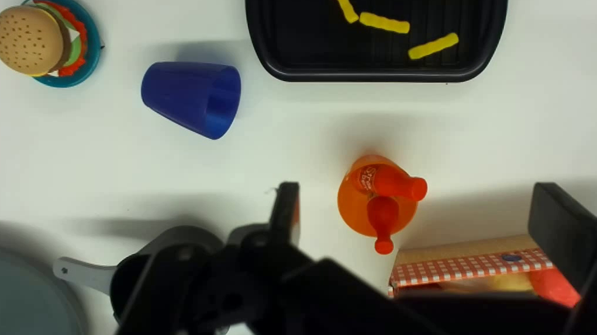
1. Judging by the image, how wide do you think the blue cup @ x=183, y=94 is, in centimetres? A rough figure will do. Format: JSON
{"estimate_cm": 7}
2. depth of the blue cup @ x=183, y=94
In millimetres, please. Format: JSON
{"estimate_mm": 412}
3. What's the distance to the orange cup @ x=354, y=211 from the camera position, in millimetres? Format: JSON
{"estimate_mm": 425}
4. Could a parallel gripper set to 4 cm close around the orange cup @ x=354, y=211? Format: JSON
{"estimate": false}
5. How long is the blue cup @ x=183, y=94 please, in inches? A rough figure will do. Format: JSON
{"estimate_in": 4}
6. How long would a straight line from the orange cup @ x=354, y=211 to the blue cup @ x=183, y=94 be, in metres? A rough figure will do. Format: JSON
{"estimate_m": 0.20}
